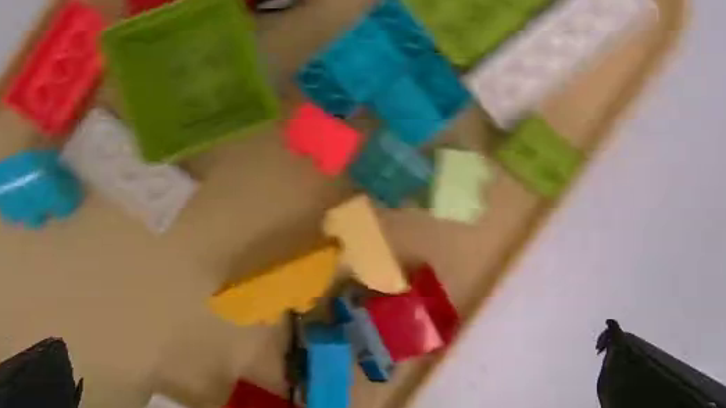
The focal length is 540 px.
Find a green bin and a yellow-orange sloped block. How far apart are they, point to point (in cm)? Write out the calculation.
Green bin: pixel (188, 74), depth ≈ 24.2 cm
Yellow-orange sloped block: pixel (278, 287), depth ≈ 24.9 cm
Gap across the image ≈ 10.5 cm
Depth gap = 24.9 − 24.2 = 0.7 cm
Straight-line distance = √(gap across the image² + depth gap²) = √(10.5² + 0.7²) = 10.5 cm
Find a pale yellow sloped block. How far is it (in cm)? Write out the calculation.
Pixel: (364, 244)
Edges: (340, 205), (386, 292)
Size in pixels = √((386 − 340)² + (292 − 205)²) = 98 px
Real size ≈ 4.5 cm
Depth = focal length × real size / size in pixels = 540 × 4.5 / 98 = 24.8 cm
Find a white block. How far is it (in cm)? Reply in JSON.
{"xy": [562, 39], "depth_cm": 25.9}
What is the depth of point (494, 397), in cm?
28.3
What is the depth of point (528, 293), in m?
0.28
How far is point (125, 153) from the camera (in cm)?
26.5
